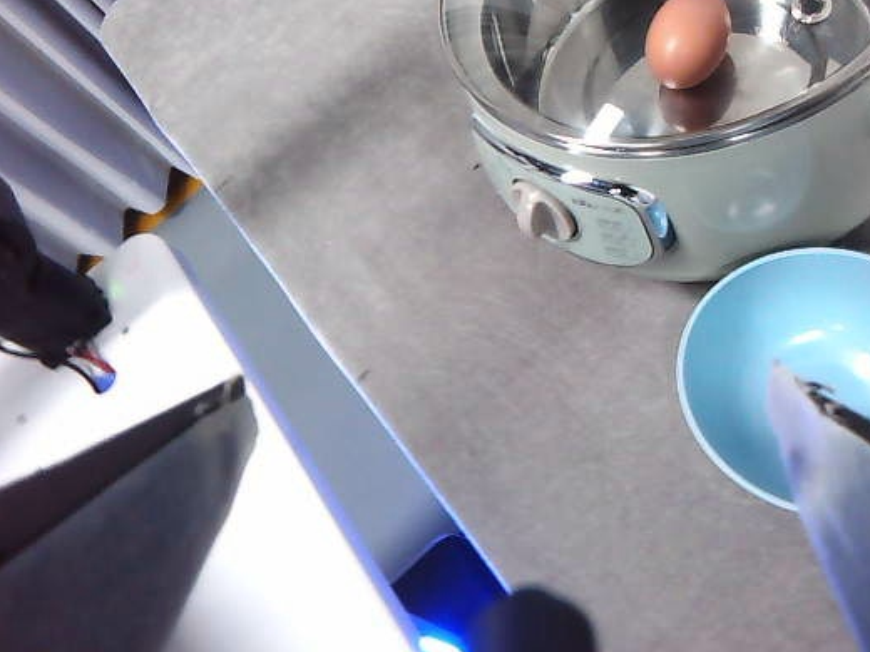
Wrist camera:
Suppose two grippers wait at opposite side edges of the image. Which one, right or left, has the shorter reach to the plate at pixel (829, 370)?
right
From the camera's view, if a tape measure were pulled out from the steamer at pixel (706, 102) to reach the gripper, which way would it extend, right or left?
left
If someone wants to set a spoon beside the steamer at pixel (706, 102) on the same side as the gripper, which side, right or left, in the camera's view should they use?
left
